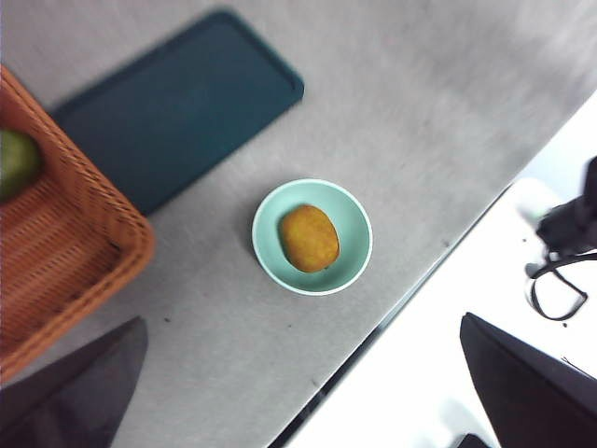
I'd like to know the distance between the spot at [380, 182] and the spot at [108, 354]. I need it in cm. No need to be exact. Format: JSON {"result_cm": 44}
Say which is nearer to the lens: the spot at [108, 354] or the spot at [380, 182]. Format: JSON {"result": "spot at [108, 354]"}
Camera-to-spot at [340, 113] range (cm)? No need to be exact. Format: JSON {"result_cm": 54}
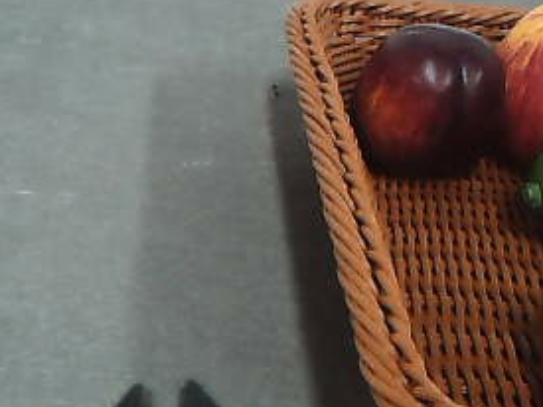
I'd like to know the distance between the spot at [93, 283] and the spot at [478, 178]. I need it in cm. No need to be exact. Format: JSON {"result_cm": 18}
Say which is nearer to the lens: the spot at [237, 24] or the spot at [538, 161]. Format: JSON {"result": "spot at [538, 161]"}
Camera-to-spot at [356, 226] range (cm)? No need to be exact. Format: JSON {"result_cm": 27}
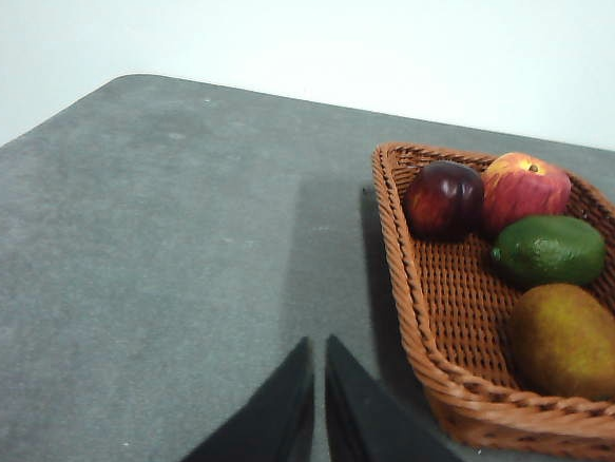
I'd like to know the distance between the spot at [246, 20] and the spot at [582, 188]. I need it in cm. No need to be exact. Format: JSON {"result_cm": 47}
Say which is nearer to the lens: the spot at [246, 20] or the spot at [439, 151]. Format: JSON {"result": "spot at [439, 151]"}
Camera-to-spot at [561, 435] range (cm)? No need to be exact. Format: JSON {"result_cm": 19}
